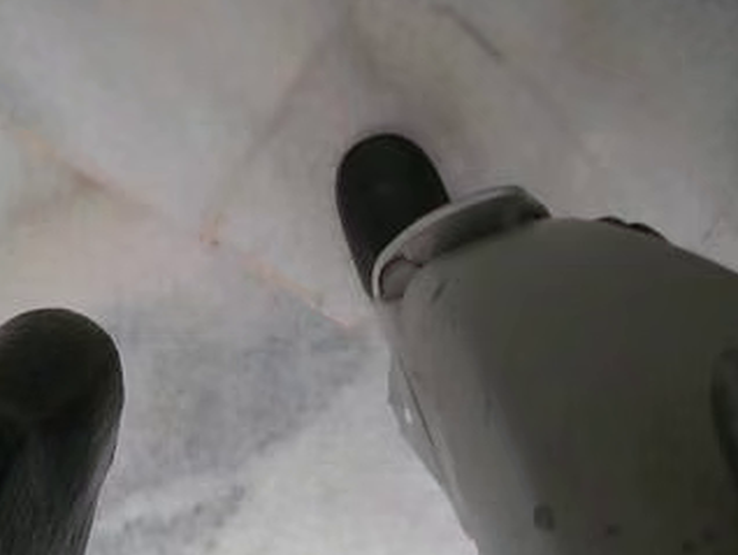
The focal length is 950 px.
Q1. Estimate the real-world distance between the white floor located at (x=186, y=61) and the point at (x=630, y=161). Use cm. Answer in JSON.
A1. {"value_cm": 27.8}

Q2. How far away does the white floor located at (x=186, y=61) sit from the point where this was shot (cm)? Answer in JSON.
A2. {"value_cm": 57.7}

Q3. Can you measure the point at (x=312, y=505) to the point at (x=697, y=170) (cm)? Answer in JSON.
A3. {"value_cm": 32.3}

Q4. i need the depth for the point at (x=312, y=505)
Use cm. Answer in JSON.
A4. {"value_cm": 61.2}

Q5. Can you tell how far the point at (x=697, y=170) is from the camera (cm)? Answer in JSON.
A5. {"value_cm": 59.2}

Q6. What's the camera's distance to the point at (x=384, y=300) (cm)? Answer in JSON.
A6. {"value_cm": 31.9}

